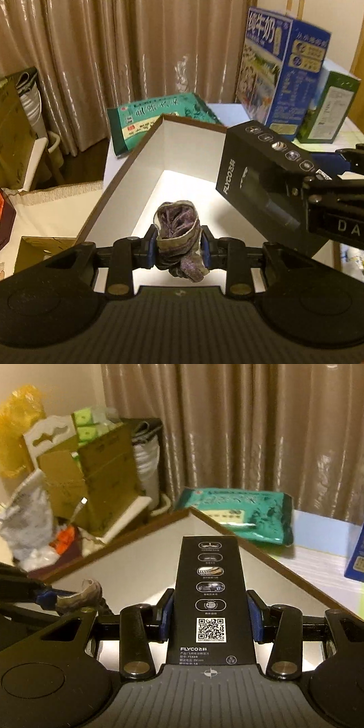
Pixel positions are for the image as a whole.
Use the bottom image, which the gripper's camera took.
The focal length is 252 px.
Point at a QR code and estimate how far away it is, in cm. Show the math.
Pixel: (211, 629)
Endpoints: (196, 630), (226, 630)
Span in the image = 226 - 196 = 30 px
Actual span ≈ 1.3 cm
Depth = focal length · actual span / span in the image = 252 · 1.3 / 30 = 10.9 cm
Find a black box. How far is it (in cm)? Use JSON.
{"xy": [211, 598], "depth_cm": 12.0}
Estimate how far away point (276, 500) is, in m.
0.451
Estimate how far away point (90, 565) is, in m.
0.256
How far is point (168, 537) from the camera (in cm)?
31.4
